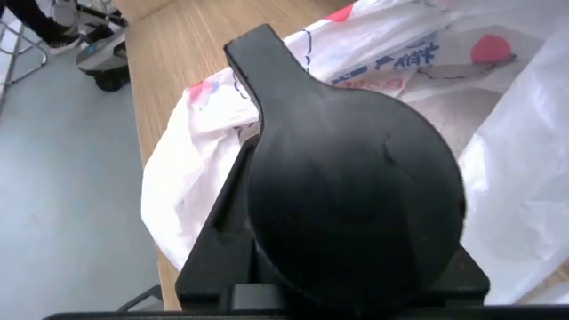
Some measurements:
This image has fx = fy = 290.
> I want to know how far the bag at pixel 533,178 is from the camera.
approx. 0.144 metres
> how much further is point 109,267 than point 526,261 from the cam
approx. 0.968 metres
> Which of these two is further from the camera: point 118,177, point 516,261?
point 118,177
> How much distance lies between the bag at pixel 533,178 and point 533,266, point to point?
approx. 0.043 metres
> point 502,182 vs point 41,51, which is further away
point 41,51
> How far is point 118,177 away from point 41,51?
approx. 1.806 metres
